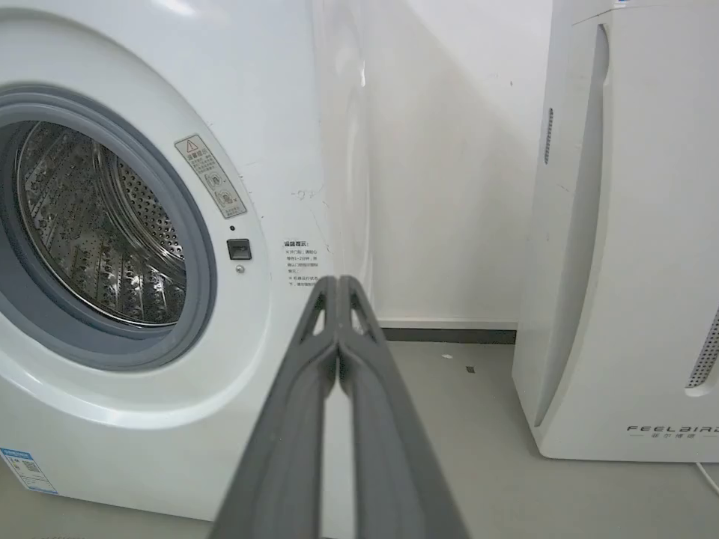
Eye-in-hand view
1. What's farther from the viewpoint: the spot at pixel (x=582, y=371) or the spot at pixel (x=482, y=122)?
The spot at pixel (x=482, y=122) is further.
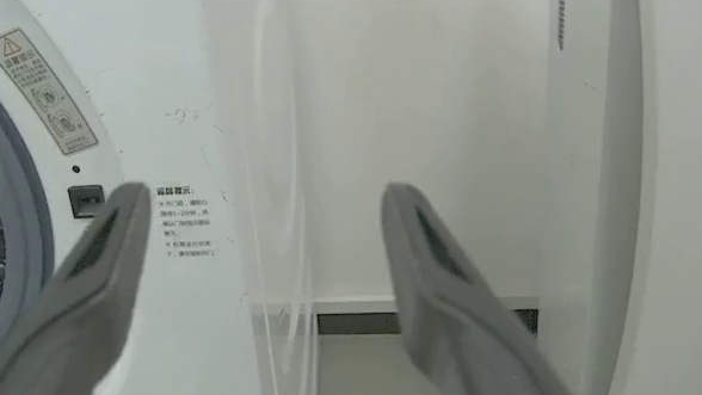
2. What's farther from the viewpoint: the spot at pixel (x=492, y=59) or the spot at pixel (x=238, y=168)?
The spot at pixel (x=492, y=59) is further.
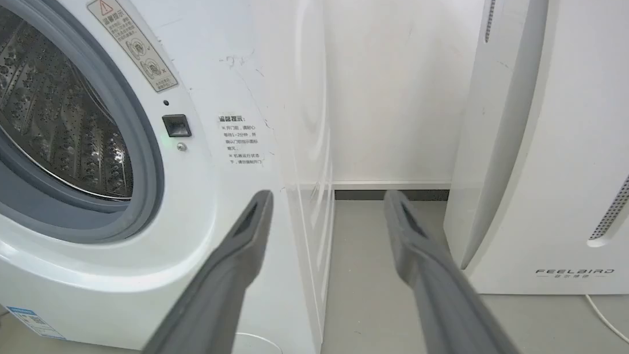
3. What's farther from the viewpoint: the spot at pixel (x=536, y=348) or the spot at pixel (x=409, y=235)?
The spot at pixel (x=536, y=348) is further.
